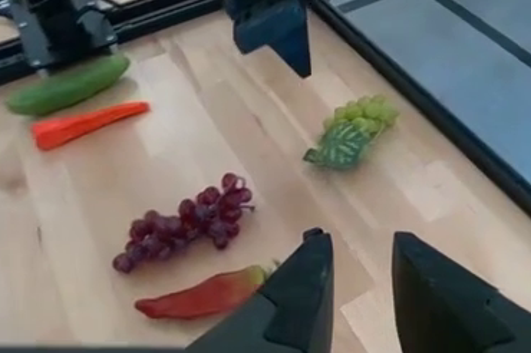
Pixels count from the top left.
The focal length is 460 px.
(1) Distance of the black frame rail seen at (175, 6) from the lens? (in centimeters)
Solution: In this image, the depth of the black frame rail seen at (175, 6) is roughly 76.2 centimeters.
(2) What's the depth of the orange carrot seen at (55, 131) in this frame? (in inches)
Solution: The orange carrot seen at (55, 131) has a depth from the camera of 23.1 inches.
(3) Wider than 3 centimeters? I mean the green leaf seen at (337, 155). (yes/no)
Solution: Yes
